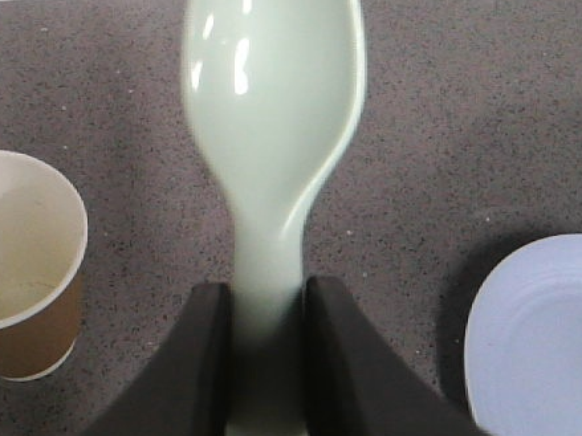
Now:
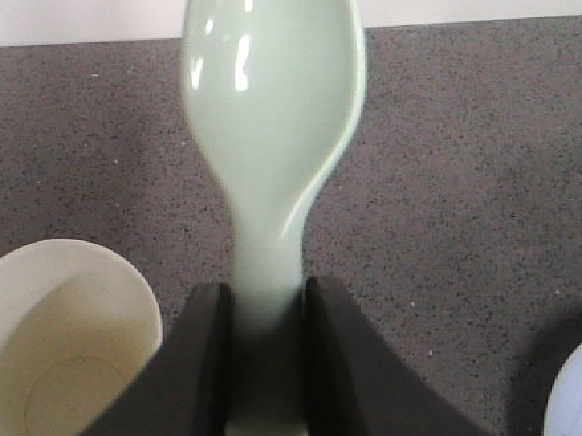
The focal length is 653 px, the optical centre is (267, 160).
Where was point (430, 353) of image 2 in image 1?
[364, 275]
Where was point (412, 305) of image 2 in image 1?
[349, 233]
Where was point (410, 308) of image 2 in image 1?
[346, 235]
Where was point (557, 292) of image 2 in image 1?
[487, 219]
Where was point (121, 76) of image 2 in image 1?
[70, 29]
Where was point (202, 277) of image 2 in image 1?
[147, 212]
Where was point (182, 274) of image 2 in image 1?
[128, 210]
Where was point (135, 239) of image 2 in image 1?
[83, 178]
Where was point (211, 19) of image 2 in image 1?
moved
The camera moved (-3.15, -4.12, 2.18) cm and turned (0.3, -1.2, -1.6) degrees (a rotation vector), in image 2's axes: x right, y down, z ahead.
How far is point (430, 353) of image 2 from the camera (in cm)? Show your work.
Match in image 1: (364, 275)
Lens distortion: small
With the camera's turn undone = (364, 275) rotated by (-0.3, 1.2, 1.6) degrees = (375, 282)
Disparity in y = 282 - 353 = -71 px
Pixels from centre = 282 - 160 = 122 px
Depth = (focal length * move down - pixels from centre * move ahead) / disparity = (653 * (-4.12) - 122 * 2.18) / (-71) = (-2690.36 - 265.96) / (-71) = -2956.32 / (-71) = 41.6 cm
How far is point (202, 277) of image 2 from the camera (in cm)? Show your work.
Match in image 1: (147, 212)
Lens distortion: small
With the camera's turn undone = (147, 212) rotated by (-0.3, 1.2, 1.6) degrees = (160, 212)
Disparity in y = 212 - 277 = -65 px
Pixels from centre = 212 - 160 = 52 px
Depth = (focal length * move down - pixels from centre * move ahead) / disparity = (653 * (-4.12) - 52 * 2.18) / (-65) = (-2690.36 - 113.36) / (-65) = -2803.72 / (-65) = 43.1 cm
